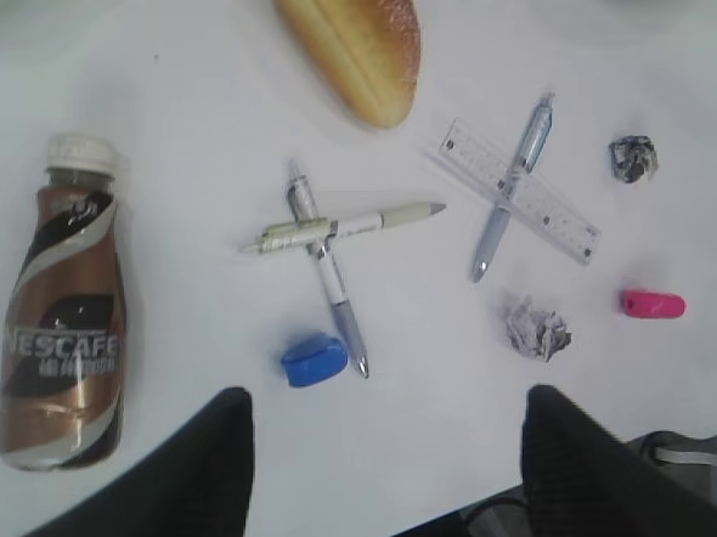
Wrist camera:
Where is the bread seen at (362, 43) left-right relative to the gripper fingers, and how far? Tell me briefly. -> I'd say 1.3 cm to the left.
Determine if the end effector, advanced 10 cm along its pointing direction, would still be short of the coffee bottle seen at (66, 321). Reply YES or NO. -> YES
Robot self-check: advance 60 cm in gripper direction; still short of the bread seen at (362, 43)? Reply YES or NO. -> NO
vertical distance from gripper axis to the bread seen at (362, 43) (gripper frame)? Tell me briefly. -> That's 7.2 cm up, gripper frame.
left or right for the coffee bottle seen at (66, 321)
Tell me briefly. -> Easy: left.
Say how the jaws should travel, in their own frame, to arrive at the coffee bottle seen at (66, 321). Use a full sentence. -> It's 15.5 cm to the left, 5.4 cm down and 16.2 cm forward.
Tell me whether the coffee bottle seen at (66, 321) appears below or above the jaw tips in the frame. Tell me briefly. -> In the frame, the coffee bottle seen at (66, 321) is above the jaw tips.
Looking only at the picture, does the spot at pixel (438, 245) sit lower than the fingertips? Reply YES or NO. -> NO.
